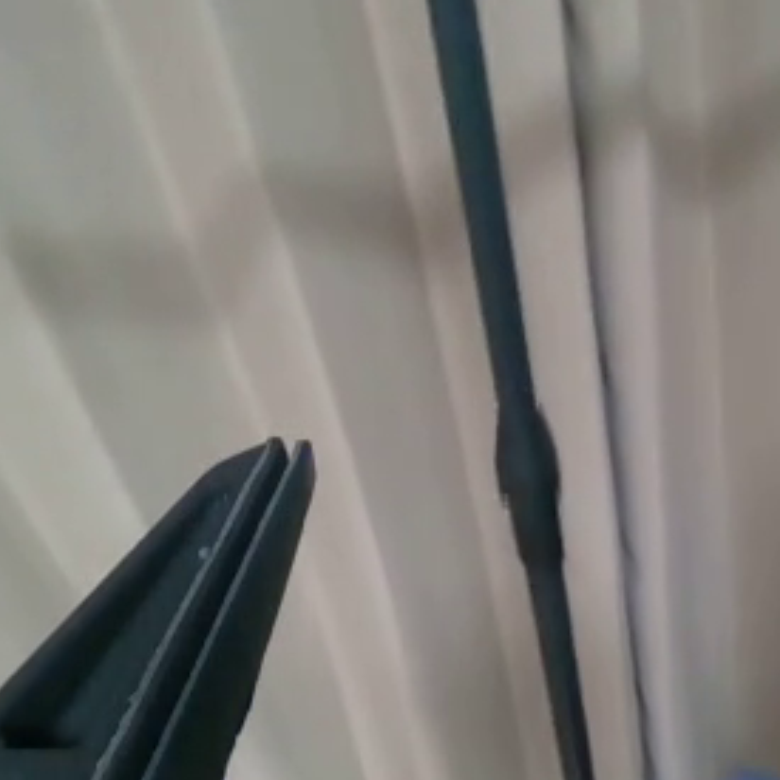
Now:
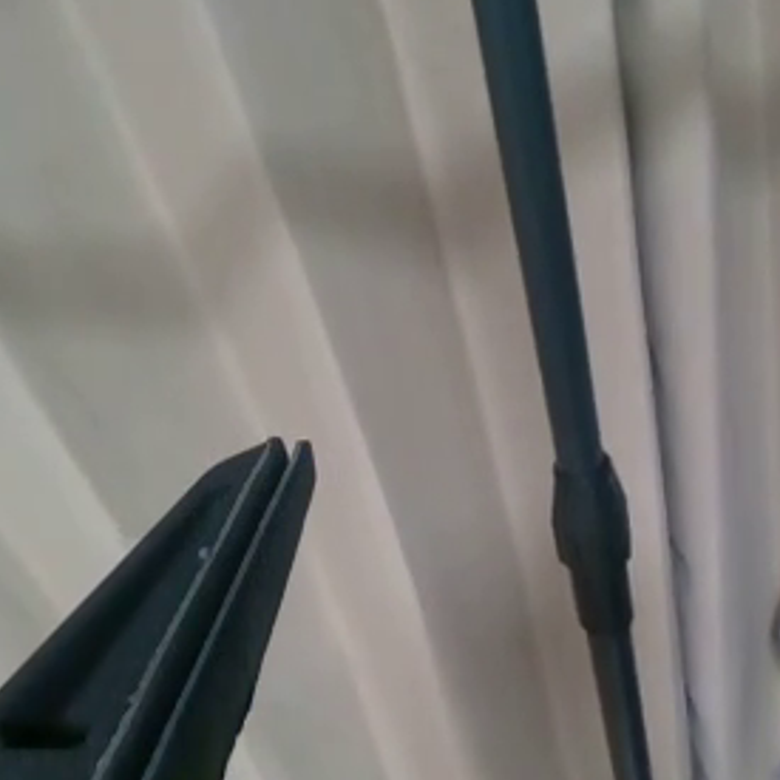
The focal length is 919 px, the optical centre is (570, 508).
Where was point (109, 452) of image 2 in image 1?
[120, 424]
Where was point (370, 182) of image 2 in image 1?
[359, 197]
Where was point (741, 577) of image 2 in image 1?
[686, 571]
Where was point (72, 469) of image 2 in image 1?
[86, 438]
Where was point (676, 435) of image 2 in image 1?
[626, 435]
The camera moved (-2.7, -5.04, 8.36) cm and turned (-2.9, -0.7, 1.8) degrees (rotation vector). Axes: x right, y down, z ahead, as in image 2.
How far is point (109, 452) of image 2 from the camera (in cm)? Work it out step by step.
Match in image 1: (120, 424)
Lens distortion: small
Corrected for the turn = (120, 424) rotated by (2.9, 0.7, -1.8) degrees = (128, 392)
Parallax in y = 392 - 452 = -60 px
Pixels from centre = 392 - 508 = -116 px
Depth = (focal length * move down - pixels from centre * move ahead) / parallax = (919 * (-5.04) - (-116) * 8.36) / (-60) = (-4631.76 - (-969.76)) / (-60) = -3662 / (-60) = 61.0 cm
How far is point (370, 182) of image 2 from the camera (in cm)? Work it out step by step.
Match in image 1: (359, 197)
Lens distortion: small
Corrected for the turn = (359, 197) rotated by (2.9, 0.7, -1.8) degrees = (356, 152)
Parallax in y = 152 - 182 = -30 px
Pixels from centre = 152 - 508 = -356 px
Depth = (focal length * move down - pixels from centre * move ahead) / parallax = (919 * (-5.04) - (-356) * 8.36) / (-30) = (-4631.76 - (-2976.16)) / (-30) = -1655.6 / (-30) = 55.2 cm
